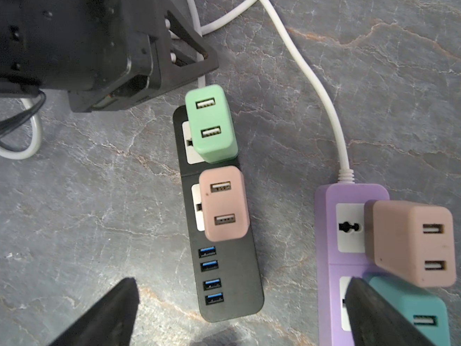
Along the tool axis, the black power strip at x=229, y=286 sits beyond the tool tip by 55 millimetres.
The straight-line distance between the gripper tips and the purple power strip at x=339, y=264 is 112 millimetres.
